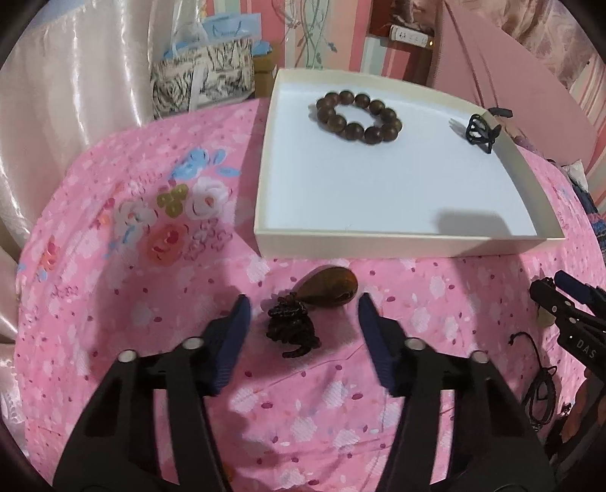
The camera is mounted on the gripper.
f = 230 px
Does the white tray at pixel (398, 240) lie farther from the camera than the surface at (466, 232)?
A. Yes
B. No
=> B. No
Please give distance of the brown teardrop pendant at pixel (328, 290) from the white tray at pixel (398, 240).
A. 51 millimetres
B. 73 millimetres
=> A. 51 millimetres
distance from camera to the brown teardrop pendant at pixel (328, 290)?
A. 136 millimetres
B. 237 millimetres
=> A. 136 millimetres
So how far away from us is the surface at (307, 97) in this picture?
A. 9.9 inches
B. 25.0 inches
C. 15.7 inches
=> A. 9.9 inches
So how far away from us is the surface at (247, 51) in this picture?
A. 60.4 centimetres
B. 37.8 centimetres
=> B. 37.8 centimetres
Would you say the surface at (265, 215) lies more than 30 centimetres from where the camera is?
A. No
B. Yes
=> A. No
